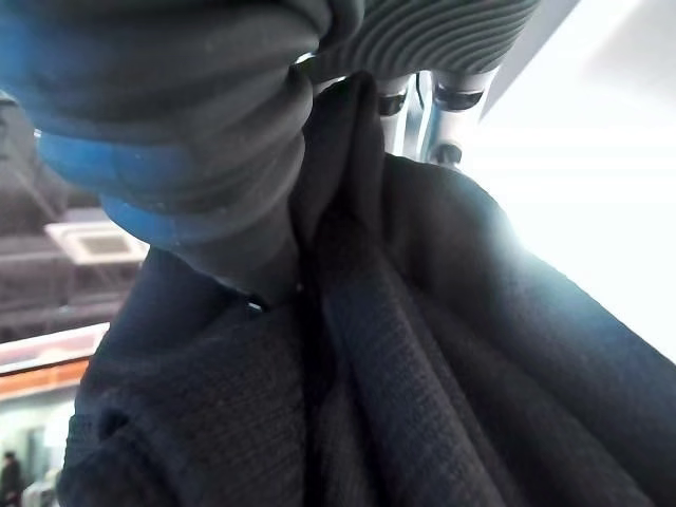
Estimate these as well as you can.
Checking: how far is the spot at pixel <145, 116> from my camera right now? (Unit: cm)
Approximately 4 cm
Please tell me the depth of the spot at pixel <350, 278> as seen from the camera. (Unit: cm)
Approximately 7 cm
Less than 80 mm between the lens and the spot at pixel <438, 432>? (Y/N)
Y
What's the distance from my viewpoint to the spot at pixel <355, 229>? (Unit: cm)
Approximately 8 cm
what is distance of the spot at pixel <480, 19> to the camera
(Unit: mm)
Approximately 75 mm
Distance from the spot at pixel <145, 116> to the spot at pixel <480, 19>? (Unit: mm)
Approximately 76 mm
